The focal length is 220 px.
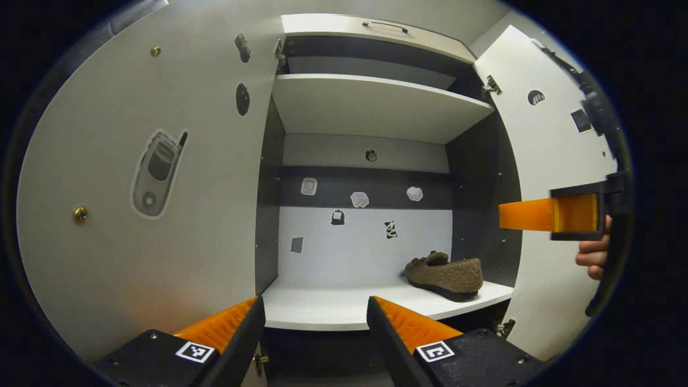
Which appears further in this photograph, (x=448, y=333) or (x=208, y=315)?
(x=208, y=315)

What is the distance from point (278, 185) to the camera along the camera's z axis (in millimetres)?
495

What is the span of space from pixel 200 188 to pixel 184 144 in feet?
0.126

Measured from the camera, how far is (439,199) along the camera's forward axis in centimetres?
55.9

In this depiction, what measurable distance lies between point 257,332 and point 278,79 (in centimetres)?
42.0

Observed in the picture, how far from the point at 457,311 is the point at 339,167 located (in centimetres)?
45.8

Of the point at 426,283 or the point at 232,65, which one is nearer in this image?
the point at 232,65

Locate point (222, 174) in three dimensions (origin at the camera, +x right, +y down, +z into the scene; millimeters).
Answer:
(-100, -20, 156)

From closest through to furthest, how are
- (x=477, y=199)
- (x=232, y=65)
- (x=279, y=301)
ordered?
(x=232, y=65), (x=279, y=301), (x=477, y=199)

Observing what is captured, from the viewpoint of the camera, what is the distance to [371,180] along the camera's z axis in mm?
554

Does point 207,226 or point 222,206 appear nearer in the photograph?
point 207,226

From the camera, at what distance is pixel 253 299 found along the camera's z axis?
5.16 inches

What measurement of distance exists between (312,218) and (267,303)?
0.277m

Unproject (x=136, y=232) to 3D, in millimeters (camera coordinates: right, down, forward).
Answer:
(-91, 18, 58)

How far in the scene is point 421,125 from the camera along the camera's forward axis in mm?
495

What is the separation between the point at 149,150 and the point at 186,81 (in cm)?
5.9

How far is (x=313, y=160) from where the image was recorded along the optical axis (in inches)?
21.69

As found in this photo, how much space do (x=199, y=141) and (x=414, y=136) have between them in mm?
556

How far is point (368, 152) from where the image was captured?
22.31 inches

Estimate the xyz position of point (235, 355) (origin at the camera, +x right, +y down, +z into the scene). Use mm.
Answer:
(-48, 87, 62)

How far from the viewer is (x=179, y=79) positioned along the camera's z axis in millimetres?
78

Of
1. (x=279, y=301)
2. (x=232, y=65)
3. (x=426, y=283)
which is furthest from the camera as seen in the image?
(x=426, y=283)

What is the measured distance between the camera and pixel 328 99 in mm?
403
